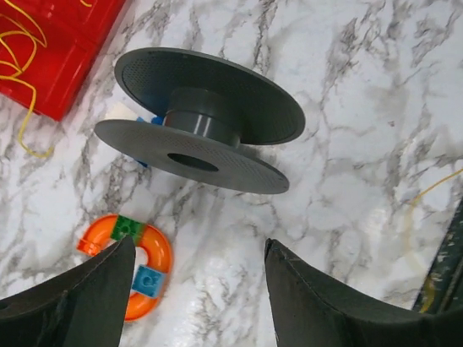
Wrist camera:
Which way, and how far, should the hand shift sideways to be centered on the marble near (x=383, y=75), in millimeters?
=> About 226 mm to the right, I think.
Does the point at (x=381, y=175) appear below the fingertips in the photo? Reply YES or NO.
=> NO.
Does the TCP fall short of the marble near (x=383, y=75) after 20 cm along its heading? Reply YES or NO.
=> YES
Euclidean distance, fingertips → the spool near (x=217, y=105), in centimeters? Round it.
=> 20 cm away.
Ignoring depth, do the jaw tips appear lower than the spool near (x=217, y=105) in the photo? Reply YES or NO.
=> YES.
